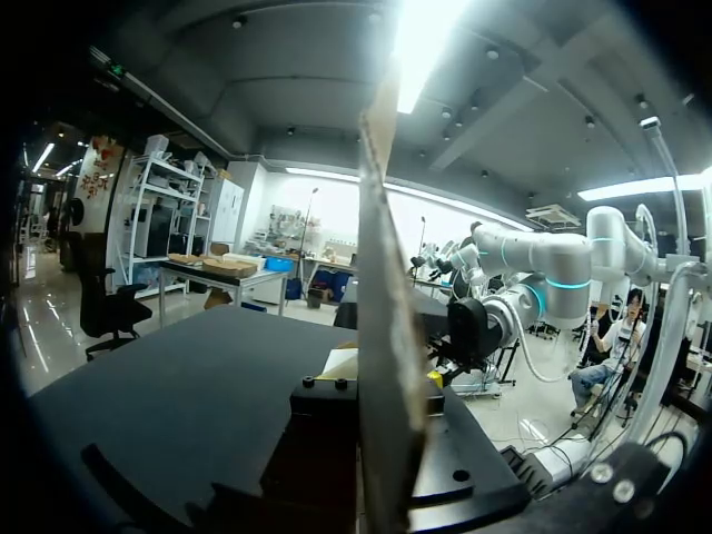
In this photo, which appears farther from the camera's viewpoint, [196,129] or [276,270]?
[196,129]

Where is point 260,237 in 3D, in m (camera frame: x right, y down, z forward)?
(-2.211, -0.785, 4.517)

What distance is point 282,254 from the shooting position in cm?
430.4

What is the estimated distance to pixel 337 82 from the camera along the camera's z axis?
7.848 feet

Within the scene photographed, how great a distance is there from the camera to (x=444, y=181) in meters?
4.377

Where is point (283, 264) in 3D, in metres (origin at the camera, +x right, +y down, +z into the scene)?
(-0.729, -0.094, 1.961)

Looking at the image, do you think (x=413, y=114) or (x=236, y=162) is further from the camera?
(x=236, y=162)

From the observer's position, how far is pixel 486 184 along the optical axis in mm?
4425

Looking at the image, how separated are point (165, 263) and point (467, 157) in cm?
484.7

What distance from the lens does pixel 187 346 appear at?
380mm

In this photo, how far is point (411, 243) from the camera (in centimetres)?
495.2

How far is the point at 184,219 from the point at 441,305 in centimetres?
359.2

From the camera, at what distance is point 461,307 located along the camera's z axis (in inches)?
13.65

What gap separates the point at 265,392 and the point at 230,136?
13.903 feet

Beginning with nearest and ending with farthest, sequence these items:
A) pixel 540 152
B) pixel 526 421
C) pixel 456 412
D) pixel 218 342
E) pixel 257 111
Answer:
pixel 456 412 → pixel 218 342 → pixel 526 421 → pixel 540 152 → pixel 257 111

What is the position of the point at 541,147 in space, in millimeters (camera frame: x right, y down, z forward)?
(2845, -2078, 2579)

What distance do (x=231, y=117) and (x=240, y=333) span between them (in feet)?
13.101

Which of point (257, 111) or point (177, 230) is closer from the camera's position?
point (177, 230)

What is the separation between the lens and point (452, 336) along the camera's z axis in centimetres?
37.0

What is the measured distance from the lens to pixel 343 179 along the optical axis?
4.744 metres

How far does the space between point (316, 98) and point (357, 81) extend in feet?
2.637

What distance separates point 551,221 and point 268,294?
578.6 centimetres

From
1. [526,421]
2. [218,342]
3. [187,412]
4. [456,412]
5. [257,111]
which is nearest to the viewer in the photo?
[187,412]
